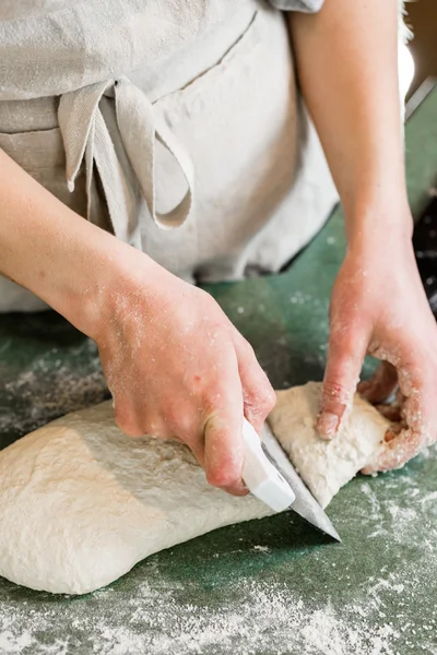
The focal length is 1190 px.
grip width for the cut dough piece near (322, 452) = 8 cm.
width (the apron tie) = 9 cm.
